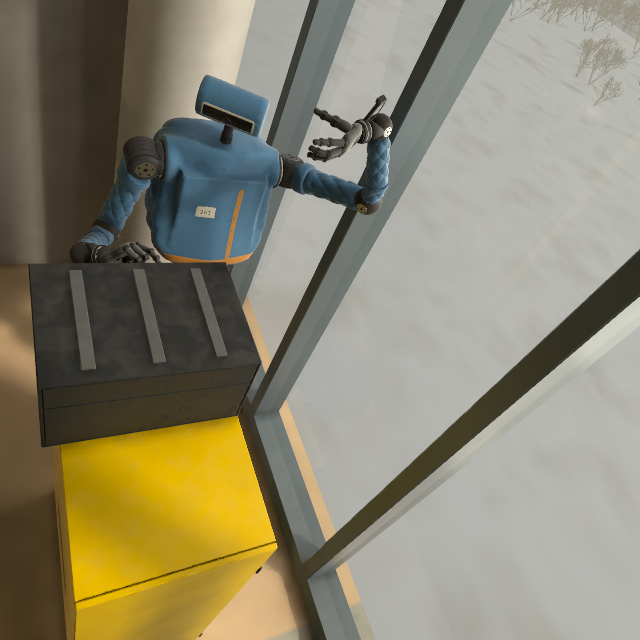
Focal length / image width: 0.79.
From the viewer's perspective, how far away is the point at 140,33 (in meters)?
2.001

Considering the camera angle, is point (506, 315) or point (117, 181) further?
point (506, 315)

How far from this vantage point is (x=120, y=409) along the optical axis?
1.220m

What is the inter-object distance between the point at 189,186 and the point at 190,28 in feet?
2.496

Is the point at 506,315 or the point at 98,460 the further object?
the point at 506,315

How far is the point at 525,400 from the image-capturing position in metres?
1.301

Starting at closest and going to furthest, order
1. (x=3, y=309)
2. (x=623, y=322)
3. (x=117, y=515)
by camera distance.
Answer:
(x=623, y=322), (x=117, y=515), (x=3, y=309)

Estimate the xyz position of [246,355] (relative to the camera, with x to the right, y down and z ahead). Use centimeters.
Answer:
(-18.5, 9.0, 128.5)

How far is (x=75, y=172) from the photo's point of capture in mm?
2753

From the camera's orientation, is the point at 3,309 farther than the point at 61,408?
Yes

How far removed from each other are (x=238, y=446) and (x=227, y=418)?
0.298 feet

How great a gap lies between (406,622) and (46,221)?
3045 millimetres

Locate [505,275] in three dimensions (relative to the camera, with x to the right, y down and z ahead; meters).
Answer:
(2.037, -0.489, 5.591)

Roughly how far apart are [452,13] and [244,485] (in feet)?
4.545

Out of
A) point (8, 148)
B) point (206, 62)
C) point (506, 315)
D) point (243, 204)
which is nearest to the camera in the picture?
point (243, 204)

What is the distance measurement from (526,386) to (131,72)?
6.480ft

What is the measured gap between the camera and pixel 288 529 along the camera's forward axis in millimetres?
2528

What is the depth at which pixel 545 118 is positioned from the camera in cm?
988.7

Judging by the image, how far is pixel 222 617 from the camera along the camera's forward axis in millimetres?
2269

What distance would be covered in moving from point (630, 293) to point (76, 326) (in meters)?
1.184

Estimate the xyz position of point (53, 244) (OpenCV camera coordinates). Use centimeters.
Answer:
(-160.4, -45.4, 306.5)

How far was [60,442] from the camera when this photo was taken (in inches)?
48.80

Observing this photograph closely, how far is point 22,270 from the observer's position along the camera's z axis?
3.074 metres
